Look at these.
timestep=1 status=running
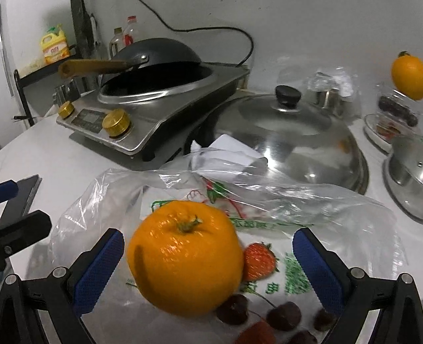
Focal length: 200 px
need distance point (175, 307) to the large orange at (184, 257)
Roughly 4.0 centimeters in a straight line.

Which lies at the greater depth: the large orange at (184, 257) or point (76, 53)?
Point (76, 53) sits farther back.

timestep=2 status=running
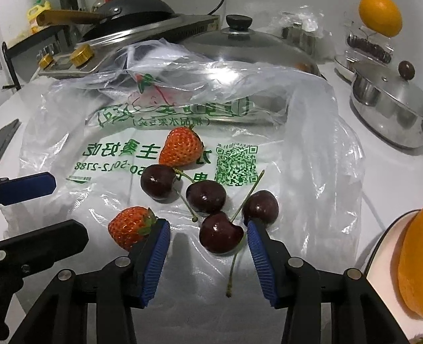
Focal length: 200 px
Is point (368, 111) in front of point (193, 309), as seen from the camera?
no

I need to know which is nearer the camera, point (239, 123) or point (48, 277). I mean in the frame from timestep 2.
Point (48, 277), I think.

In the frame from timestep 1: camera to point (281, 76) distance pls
51.0 centimeters from the camera.

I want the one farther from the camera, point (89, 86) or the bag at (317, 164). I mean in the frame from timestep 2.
Point (89, 86) is deeper.

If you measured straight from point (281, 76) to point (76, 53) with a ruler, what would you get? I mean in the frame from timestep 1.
Approximately 99.2 centimeters.

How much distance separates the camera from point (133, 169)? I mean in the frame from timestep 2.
18.5 centimeters, roughly.

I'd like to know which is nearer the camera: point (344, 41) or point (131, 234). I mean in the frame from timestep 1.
Point (131, 234) is closer to the camera.

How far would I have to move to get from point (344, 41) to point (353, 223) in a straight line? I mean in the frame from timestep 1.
It's about 47.0 centimeters.

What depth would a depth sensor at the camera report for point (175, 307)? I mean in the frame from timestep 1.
The depth is 11.4 centimeters.

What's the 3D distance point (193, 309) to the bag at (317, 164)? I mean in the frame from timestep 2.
~11.3 centimeters

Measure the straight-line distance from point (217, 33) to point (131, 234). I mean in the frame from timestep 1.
Approximately 59.8 centimeters.

